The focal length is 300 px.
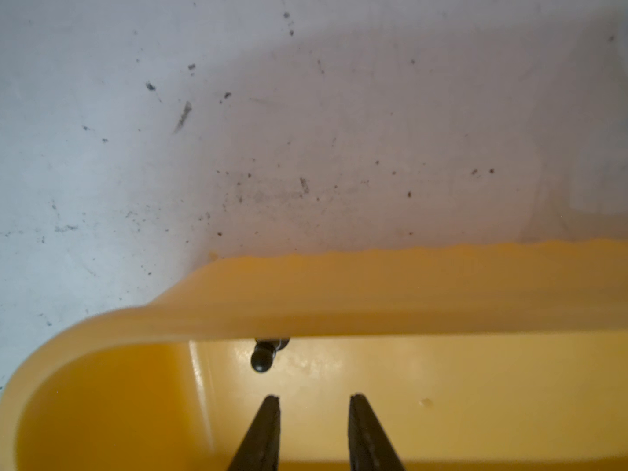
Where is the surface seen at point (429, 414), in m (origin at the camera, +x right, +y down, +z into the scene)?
(0.053, 0.077, 0.134)

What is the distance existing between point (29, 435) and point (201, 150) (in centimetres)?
8.9

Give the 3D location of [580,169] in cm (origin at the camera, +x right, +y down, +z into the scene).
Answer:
(9.4, -2.2, 10.5)

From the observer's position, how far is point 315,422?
13.9cm

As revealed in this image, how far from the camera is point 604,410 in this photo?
0.419 feet

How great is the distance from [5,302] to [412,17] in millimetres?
202

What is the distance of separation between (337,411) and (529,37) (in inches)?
6.03

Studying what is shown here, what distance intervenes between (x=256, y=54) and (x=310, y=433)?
0.503 ft

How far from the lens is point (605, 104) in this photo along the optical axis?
0.10m

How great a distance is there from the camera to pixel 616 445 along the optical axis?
133 millimetres

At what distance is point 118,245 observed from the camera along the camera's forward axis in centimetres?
12.4

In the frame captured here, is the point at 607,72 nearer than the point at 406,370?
Yes

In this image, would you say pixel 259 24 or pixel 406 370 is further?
pixel 406 370

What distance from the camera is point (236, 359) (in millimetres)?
131

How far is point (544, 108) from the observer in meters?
0.10

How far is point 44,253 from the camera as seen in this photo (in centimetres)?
12.7

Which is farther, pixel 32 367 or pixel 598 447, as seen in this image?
pixel 598 447
